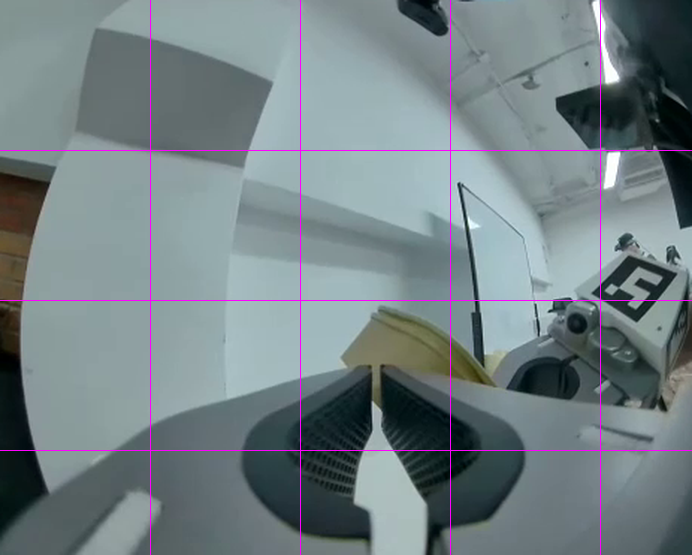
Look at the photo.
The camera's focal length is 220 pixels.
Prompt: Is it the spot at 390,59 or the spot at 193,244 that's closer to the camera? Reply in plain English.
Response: The spot at 193,244 is the nearer one.

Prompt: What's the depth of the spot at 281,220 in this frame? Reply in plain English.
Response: 743 millimeters, roughly.

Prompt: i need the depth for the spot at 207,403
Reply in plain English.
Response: The camera is 388 millimeters from the spot at 207,403.

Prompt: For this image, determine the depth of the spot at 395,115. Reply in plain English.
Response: I'd say 973 millimeters.

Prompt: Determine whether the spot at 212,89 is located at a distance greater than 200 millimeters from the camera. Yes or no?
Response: Yes

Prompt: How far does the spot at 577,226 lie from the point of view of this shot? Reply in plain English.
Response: The spot at 577,226 sits about 3153 millimeters away.

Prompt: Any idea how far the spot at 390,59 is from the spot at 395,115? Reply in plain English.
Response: My estimate is 618 millimeters.

